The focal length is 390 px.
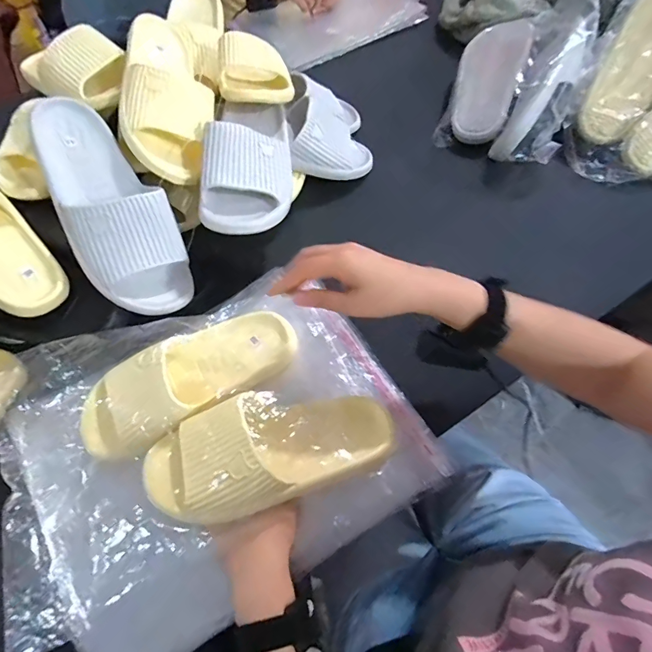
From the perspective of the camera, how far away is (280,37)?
0.947 meters

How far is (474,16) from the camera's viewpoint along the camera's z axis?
0.801m

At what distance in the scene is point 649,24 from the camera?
2.075 feet

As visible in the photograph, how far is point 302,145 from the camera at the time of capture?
579mm

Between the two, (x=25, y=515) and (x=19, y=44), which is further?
(x=19, y=44)

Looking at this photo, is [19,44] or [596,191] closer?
[596,191]

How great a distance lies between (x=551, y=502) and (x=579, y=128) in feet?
1.932

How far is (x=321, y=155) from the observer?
23.30 inches

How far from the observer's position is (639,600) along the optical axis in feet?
0.761

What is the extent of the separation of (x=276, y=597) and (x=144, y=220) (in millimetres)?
422

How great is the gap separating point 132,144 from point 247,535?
17.90 inches

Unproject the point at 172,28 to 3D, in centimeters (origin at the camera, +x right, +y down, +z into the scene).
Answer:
(-21.8, -42.0, 55.7)

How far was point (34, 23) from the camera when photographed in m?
1.737

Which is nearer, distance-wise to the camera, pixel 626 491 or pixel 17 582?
pixel 17 582

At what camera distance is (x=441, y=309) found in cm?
35.1

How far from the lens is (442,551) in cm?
52.2

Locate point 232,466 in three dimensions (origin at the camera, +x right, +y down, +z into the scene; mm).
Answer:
(-86, 129, 361)

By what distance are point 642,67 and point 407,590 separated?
0.836 metres

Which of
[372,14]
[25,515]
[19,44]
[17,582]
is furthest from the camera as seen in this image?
[19,44]

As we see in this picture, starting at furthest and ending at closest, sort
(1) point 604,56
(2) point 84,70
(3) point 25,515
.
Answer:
(1) point 604,56
(2) point 84,70
(3) point 25,515

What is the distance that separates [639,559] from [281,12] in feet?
3.753

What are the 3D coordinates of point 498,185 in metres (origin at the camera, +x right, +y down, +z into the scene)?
(0.297, -0.243, 0.678)

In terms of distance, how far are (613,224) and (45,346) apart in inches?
34.47
